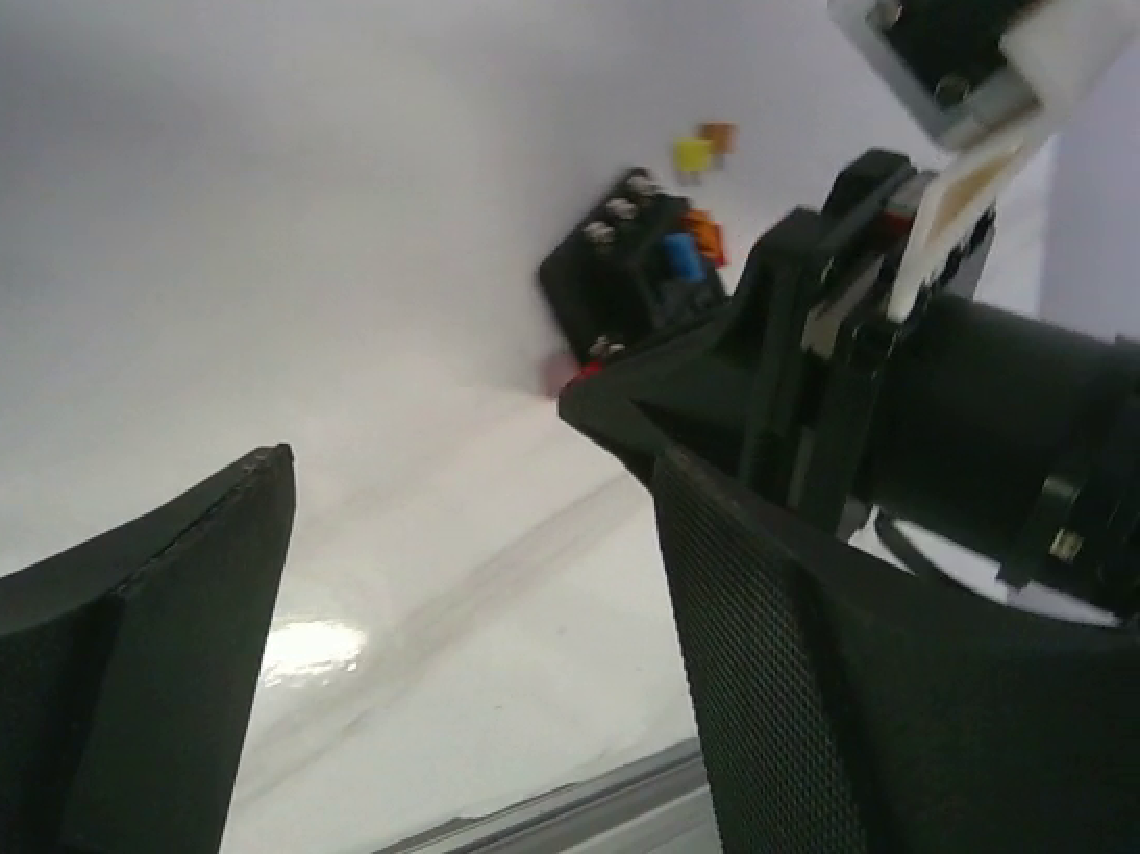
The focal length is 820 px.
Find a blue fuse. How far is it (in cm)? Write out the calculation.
Position in the image: (684, 259)
Endpoints: (676, 233), (693, 282)
Size in pixels = sqrt((693 - 676)**2 + (282 - 233)**2) = 52 px
Real size ~ 1.9 cm
Depth = focal length * real size / size in pixels = 820 * 1.9 / 52 = 30.0 cm
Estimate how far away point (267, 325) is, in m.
0.22
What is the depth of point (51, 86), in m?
0.18
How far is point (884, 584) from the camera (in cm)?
8.2
